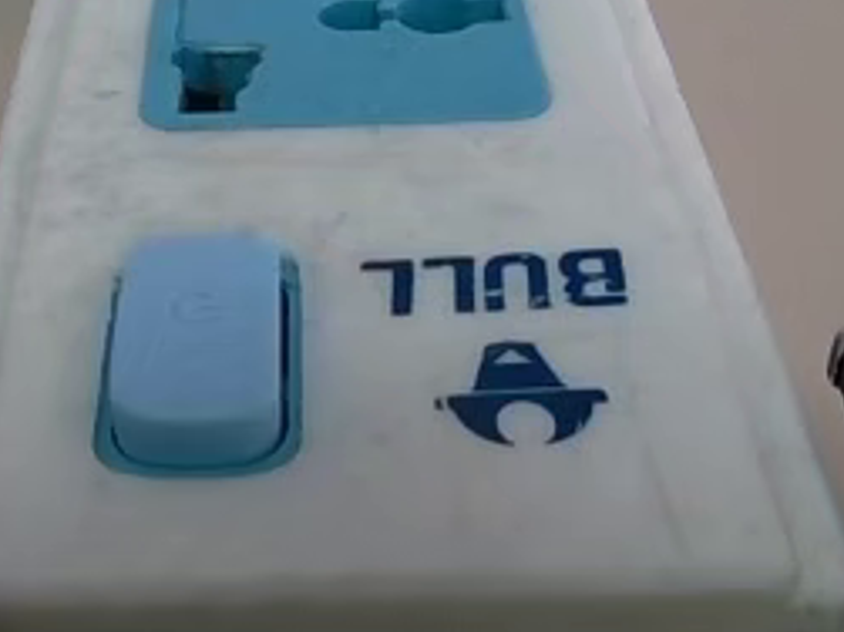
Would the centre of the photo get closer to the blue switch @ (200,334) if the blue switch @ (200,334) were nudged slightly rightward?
yes

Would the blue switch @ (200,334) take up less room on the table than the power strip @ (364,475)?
yes

